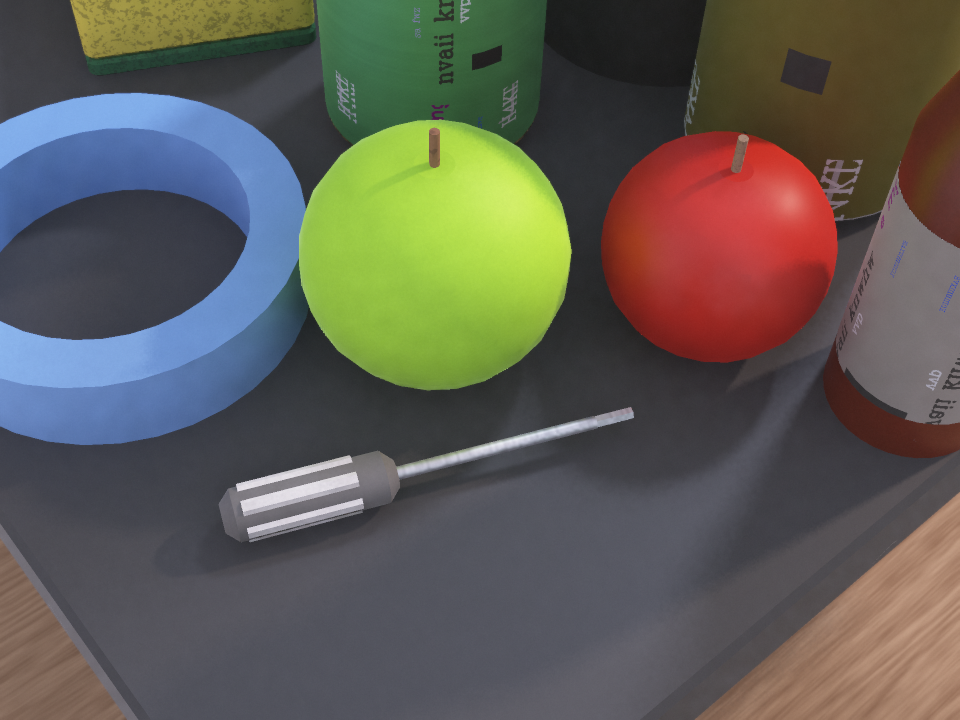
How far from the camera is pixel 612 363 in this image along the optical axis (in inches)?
14.00

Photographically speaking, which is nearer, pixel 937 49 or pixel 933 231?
pixel 933 231

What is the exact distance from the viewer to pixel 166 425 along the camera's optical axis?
336 millimetres

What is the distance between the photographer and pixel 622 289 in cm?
33.5

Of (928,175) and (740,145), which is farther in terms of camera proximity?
(740,145)

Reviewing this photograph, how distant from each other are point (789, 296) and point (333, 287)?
0.359ft

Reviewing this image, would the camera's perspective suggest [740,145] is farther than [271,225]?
No

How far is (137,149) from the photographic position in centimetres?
37.9

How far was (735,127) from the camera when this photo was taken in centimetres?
37.1

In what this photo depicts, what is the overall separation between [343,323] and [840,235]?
15.6cm

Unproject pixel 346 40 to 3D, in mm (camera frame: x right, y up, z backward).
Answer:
(-37, 88, -367)

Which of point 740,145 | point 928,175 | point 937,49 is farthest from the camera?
point 937,49

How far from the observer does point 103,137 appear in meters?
0.374

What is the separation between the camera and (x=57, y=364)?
32.1 cm

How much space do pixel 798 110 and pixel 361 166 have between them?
0.120m

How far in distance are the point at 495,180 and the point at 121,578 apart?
128 mm

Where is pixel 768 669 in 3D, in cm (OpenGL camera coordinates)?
(20.6, -22.1, -95.4)

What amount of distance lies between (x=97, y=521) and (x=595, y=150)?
0.604 ft

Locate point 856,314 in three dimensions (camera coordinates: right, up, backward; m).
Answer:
(0.092, 0.011, -0.324)

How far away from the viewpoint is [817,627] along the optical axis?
0.975 m

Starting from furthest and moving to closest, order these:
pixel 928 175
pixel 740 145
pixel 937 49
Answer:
pixel 937 49, pixel 740 145, pixel 928 175

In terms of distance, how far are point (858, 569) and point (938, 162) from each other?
0.114m

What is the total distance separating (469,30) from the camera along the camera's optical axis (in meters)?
0.355
